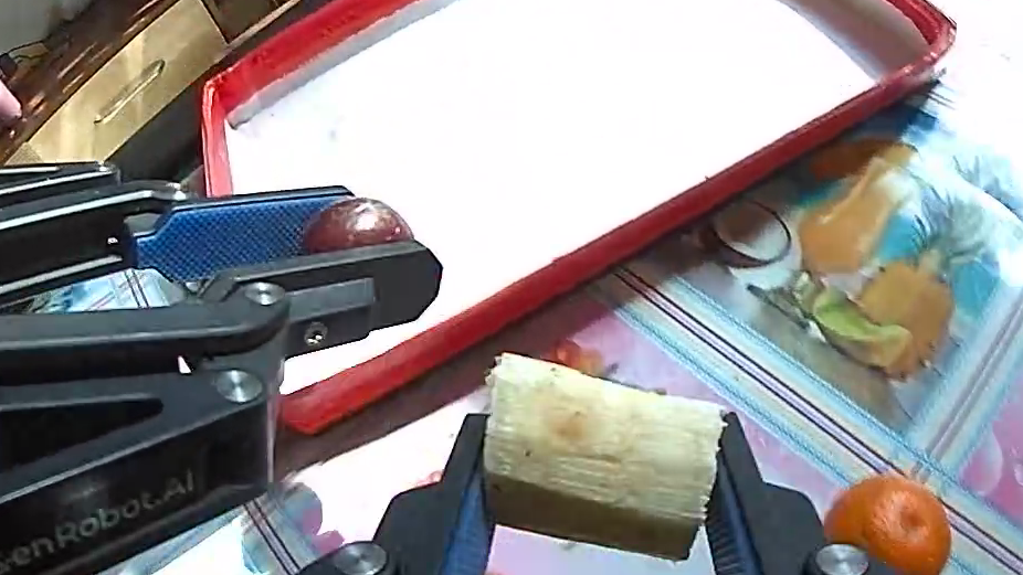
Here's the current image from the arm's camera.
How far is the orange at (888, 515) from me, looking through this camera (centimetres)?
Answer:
14.6cm
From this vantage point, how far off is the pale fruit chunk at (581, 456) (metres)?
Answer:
0.096m
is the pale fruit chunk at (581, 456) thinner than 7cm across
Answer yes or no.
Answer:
yes
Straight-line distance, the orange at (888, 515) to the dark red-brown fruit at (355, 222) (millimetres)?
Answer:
142mm
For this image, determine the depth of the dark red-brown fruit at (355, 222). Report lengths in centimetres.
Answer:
14.1cm
